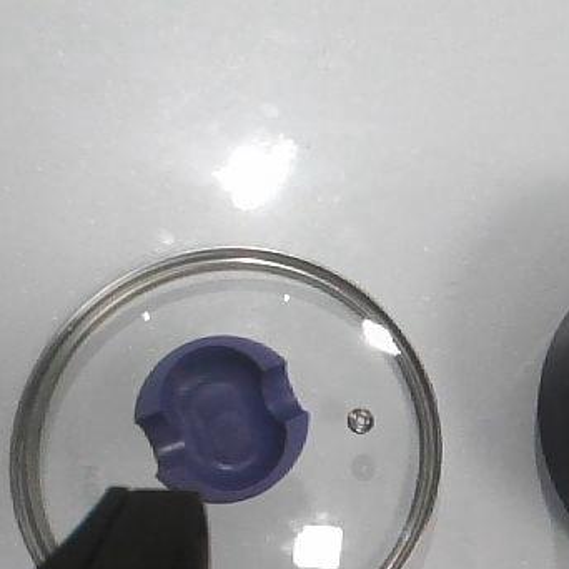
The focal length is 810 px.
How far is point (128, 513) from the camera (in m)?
0.101
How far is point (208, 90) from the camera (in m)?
0.389
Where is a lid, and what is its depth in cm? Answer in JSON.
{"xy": [240, 378], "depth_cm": 30.1}
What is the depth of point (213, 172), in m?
0.378
